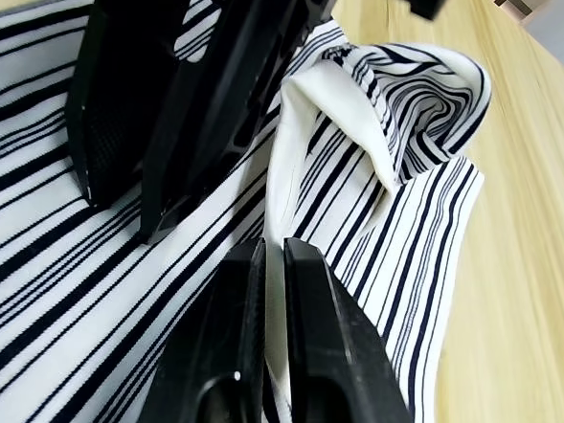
Judging from the image, how far is the cloth seen at [395, 97] from the spot at [192, 170]? No need to be exact.
=> Taking depth into account, the cloth seen at [395, 97] and the spot at [192, 170] are 13 cm apart.
camera to the cloth seen at [395, 97] distance pls
No need to be exact.
=> Judging by eye, the cloth seen at [395, 97] is 16 cm from the camera.
How far away from the viewer does the spot at [3, 234] sit? No need to be exact.
=> The spot at [3, 234] has a depth from the camera of 8 cm.
What depth does the camera see the spot at [192, 170] at? No need to be exact.
=> The spot at [192, 170] has a depth from the camera of 8 cm.
I'm trying to tell which is farther from the camera, the spot at [101, 212] or the spot at [101, 393].
=> As for the spot at [101, 212] and the spot at [101, 393], the farther away is the spot at [101, 212].
how far between the spot at [216, 110] and the spot at [120, 300]
No need to be exact.
=> Between the spot at [216, 110] and the spot at [120, 300], the distance is 6 cm.
Tell me how much more distant the spot at [551, 161] is than the spot at [120, 300]. No need to be exact.
=> Measured from the camera, the spot at [551, 161] sits behind the spot at [120, 300] by 22 cm.
depth of the spot at [216, 110]
No need to be exact.
=> The depth of the spot at [216, 110] is 7 cm.
